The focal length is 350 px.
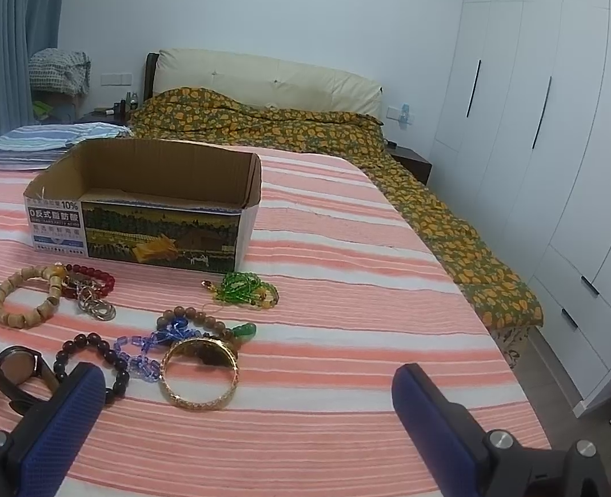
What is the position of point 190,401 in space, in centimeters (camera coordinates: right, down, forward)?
(-8.9, 12.3, 25.1)

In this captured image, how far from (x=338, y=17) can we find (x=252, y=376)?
107.42 inches

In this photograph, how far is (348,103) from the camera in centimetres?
244.4

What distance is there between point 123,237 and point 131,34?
8.207ft

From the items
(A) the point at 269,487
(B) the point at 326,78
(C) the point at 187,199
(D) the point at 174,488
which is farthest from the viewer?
(B) the point at 326,78

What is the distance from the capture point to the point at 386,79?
100.89 inches

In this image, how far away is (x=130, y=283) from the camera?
13.90 inches

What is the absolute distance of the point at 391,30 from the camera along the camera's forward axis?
2361mm

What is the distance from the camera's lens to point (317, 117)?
235.1cm

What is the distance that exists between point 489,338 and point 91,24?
9.666 feet

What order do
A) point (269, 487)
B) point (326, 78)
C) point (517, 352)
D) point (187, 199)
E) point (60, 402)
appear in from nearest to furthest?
1. point (60, 402)
2. point (269, 487)
3. point (187, 199)
4. point (517, 352)
5. point (326, 78)

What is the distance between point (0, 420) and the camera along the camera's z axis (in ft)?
0.56

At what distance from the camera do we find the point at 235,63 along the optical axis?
218.3cm

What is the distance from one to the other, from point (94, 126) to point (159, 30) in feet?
6.33

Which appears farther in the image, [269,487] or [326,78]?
[326,78]

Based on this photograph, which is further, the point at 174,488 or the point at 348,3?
the point at 348,3

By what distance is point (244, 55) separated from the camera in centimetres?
221.5

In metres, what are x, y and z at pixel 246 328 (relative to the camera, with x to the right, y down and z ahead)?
(-0.056, 0.077, 0.328)

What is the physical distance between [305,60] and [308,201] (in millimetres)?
2179

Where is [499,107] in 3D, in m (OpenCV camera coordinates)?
(1.411, -0.981, 2.075)

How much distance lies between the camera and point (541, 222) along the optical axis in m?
1.74

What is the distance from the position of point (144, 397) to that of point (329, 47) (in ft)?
8.87

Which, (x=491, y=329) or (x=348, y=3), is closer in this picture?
(x=491, y=329)
